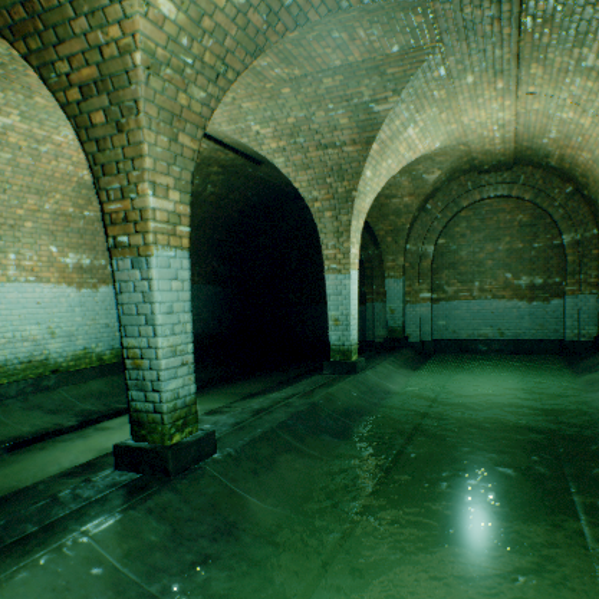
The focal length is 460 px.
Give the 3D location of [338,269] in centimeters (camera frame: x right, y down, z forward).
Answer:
(70, -49, 837)

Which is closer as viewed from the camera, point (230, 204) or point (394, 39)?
point (394, 39)

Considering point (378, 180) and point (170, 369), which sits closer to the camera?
point (170, 369)

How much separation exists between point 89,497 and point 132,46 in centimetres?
324

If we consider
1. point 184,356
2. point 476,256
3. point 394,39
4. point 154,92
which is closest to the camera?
point 154,92

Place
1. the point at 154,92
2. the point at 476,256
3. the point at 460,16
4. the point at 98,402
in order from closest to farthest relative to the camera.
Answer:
1. the point at 154,92
2. the point at 460,16
3. the point at 98,402
4. the point at 476,256

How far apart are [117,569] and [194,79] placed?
3.62 meters

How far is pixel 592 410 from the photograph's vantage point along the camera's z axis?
6.17m

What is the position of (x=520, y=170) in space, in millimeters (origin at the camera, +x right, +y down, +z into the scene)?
(5318, -3028, 11415)

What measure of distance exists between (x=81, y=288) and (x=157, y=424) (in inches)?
244

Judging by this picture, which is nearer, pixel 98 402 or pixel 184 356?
pixel 184 356

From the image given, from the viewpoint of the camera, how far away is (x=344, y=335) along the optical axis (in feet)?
27.5

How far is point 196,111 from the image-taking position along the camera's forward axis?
4.07 m

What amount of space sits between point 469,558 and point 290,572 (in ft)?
4.27

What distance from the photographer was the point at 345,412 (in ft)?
20.5

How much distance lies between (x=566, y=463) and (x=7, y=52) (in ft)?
24.4

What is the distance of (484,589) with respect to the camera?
2711 millimetres

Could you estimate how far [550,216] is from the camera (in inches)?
445

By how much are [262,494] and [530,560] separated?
211 cm

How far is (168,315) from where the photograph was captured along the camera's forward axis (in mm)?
3871

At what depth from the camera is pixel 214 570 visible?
2778mm

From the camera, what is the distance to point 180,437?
12.8 ft

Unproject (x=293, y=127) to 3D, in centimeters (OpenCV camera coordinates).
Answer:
(-8, -262, 753)
